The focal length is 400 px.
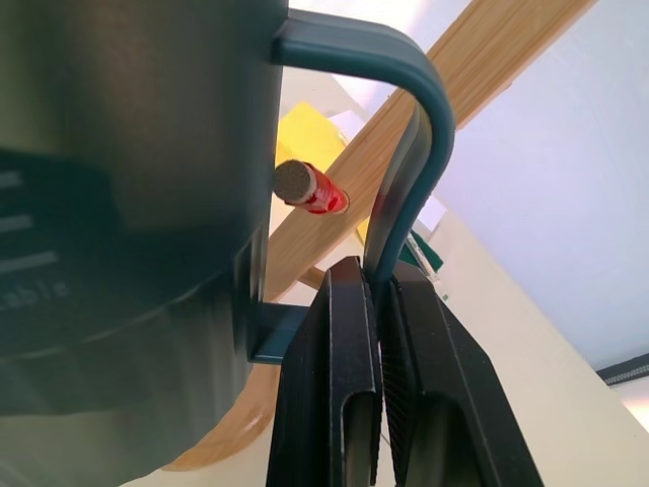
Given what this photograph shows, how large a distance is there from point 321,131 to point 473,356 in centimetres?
42.5

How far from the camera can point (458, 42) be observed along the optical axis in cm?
12.1

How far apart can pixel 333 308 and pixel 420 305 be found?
0.052 ft

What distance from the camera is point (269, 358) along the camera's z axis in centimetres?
10.3

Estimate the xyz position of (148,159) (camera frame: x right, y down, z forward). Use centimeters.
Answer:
(-2.6, -1.3, 6.2)

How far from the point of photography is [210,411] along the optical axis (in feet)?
0.34

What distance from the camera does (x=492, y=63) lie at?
0.12m

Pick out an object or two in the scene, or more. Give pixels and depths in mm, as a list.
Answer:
- wooden peg (487, 56): 121 mm

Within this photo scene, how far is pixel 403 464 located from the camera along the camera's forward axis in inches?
2.60

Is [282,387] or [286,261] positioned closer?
[282,387]

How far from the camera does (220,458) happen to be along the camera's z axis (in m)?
0.23

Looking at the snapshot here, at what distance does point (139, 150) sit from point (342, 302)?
4.2 centimetres

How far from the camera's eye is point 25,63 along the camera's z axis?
49 mm

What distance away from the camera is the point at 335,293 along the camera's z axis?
2.92 inches

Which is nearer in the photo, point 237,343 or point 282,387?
point 282,387

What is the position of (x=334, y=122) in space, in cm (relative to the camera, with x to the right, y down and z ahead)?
(1.8, -14.8, 48.8)

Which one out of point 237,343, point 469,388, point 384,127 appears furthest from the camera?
point 384,127

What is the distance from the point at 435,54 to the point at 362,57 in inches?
3.05
